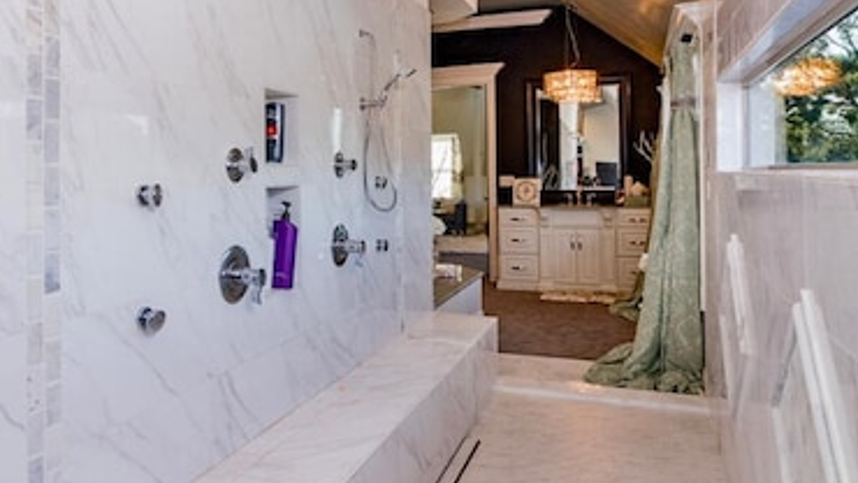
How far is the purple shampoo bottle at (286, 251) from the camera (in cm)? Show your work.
Edge pixels: (284, 202), (284, 290)
Physical size ≈ 29.8 cm
Size in the image = 290 - 202 = 88 px
Focal length ≈ 690 px
Depth = focal length * physical size / size in the image = 690 * 29.8 / 88 = 233.7 cm
